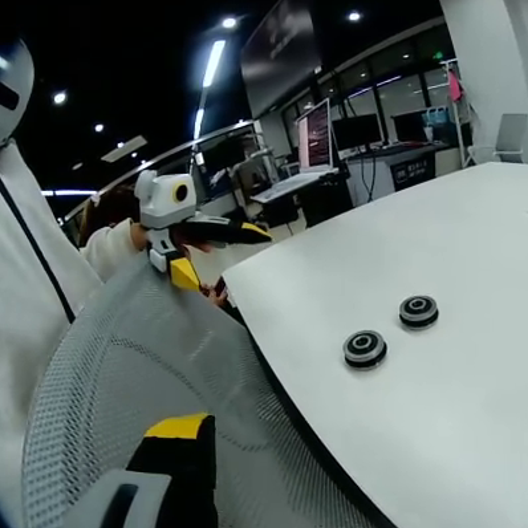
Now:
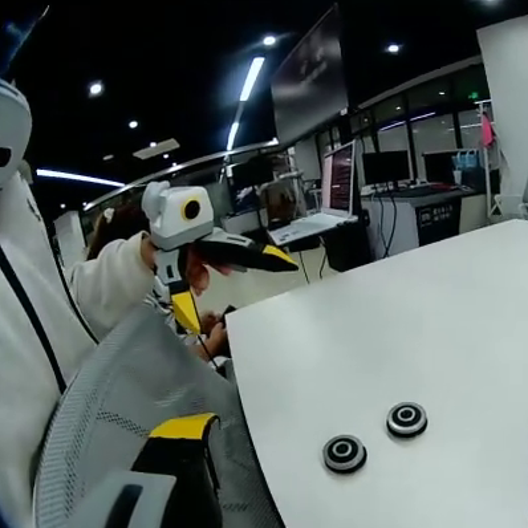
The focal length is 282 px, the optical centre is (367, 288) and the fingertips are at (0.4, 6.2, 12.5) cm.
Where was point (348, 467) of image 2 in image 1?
[370, 358]
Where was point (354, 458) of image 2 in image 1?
[375, 349]
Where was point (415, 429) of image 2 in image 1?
[427, 316]
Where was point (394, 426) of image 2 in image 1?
[407, 316]
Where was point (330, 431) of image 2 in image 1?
[347, 332]
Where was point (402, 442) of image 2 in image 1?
[416, 331]
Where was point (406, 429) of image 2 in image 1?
[419, 316]
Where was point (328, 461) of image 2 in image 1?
[348, 355]
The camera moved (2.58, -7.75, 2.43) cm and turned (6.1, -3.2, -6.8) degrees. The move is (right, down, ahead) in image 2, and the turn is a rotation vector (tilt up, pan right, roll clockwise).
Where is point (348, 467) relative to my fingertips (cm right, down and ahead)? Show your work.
Same point in image 1: (370, 358)
Lens distortion: too large to triangulate
Depth ≈ 23.2 cm
Right of the camera ≈ -1.8 cm
Down from the camera ≈ 17.2 cm
From the fingertips = (right, down, depth) − fingertips = (-1.8, 17.2, 23.2) − (0.4, 6.2, 12.5) = (-2.2, 11.0, 10.7) cm
Between the fingers? no
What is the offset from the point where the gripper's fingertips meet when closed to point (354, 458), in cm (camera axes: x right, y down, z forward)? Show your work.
Same point in image 1: (375, 349)
Lens distortion: too large to triangulate
Depth ≈ 23.8 cm
Right of the camera ≈ -1.3 cm
Down from the camera ≈ 16.5 cm
From the fingertips = (right, down, depth) − fingertips = (-1.3, 16.5, 23.8) − (0.4, 6.2, 12.5) = (-1.7, 10.3, 11.3) cm
Between the fingers? no
